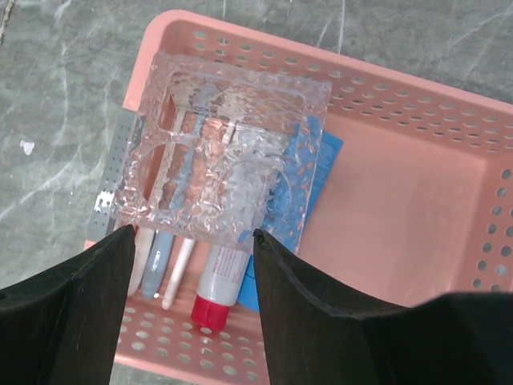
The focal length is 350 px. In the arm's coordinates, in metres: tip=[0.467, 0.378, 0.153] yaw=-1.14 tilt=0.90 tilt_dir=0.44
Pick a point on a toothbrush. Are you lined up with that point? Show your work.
Toothbrush: at (145, 249)
Where the gripper would land, going straight down: (195, 228)
Error right in the image ≈ -0.044 m
Error up in the image ≈ -0.025 m
Image right, in the arm's axes = (cos(yaw), sin(yaw)) = (cos(-1.14), sin(-1.14)) = (0.418, -0.909)
Image up, in the arm's axes = (-sin(yaw), cos(yaw)) = (0.909, 0.418)
Move = error right × image right + error up × image up = -0.044 × (0.418, -0.909) + (-0.025) × (0.909, 0.418) = (-0.041, 0.030) m
Target = tip + move = (0.467, 0.378) + (-0.041, 0.030) = (0.426, 0.408) m
Distance to move = √((-0.041)² + 0.030²) = 0.051 m
Lined up (within 0.02 m)? 0.051 ≥ 0.02, so no
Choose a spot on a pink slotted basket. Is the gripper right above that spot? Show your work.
Pink slotted basket: at (422, 228)
Where the gripper would land, going straight down: (195, 228)
Error right in the image ≈ 0.183 m
Error up in the image ≈ -0.011 m
Image right, in the arm's axes = (cos(yaw), sin(yaw)) = (cos(-1.14), sin(-1.14)) = (0.418, -0.909)
Image up, in the arm's axes = (-sin(yaw), cos(yaw)) = (0.909, 0.418)
Move = error right × image right + error up × image up = 0.183 × (0.418, -0.909) + (-0.011) × (0.909, 0.418) = (0.066, -0.171) m
Target = tip + move = (0.467, 0.378) + (0.066, -0.171) = (0.533, 0.207) m
Distance to move = √(0.066² + (-0.171)²) = 0.183 m
Lined up (within 0.02 m)? 0.183 ≥ 0.02, so no
